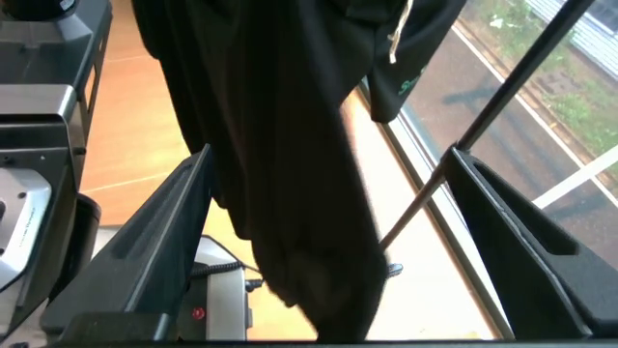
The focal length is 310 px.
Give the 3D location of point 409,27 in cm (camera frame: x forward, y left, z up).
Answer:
(62.7, -20.6, 29.7)

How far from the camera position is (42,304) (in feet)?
1.031

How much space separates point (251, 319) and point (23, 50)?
0.873 meters

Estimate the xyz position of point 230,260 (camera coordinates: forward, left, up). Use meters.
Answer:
(0.951, 0.237, -0.263)

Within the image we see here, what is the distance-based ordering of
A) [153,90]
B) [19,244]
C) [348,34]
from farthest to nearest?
1. [153,90]
2. [348,34]
3. [19,244]

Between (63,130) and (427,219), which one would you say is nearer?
(63,130)

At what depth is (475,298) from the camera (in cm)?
115.3

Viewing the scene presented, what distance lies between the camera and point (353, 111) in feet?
5.242

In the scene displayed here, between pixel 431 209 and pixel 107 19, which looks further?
pixel 431 209

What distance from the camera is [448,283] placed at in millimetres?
1179

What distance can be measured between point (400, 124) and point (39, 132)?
1.397 m

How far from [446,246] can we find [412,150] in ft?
1.464

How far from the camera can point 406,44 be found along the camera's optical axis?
0.644 metres

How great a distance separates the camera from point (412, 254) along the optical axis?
1.232 metres

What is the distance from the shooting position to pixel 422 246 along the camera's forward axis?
49.24 inches

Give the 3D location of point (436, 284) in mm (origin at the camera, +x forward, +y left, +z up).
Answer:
(1175, -489, -417)

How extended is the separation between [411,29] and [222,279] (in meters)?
0.793

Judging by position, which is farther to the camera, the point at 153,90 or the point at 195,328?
the point at 153,90

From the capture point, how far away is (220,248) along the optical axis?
99.2 cm

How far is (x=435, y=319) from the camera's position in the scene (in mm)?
1112

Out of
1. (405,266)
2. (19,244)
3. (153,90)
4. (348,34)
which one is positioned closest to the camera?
(19,244)

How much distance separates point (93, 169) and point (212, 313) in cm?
87.8

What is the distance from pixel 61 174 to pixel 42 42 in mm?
208
